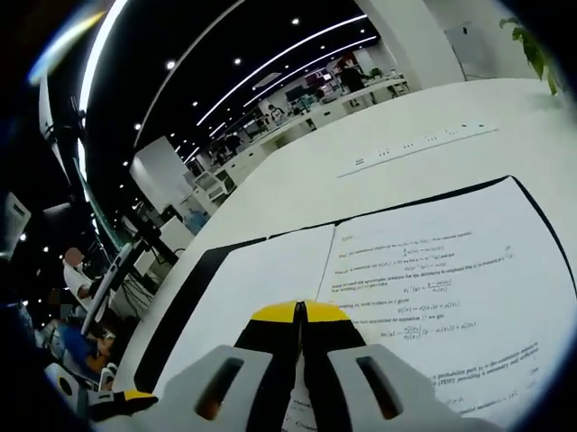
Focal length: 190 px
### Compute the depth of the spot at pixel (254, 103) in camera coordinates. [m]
Roughly 5.07 metres

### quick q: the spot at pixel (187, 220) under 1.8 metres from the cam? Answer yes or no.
No

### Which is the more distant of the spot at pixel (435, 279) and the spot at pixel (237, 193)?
The spot at pixel (237, 193)

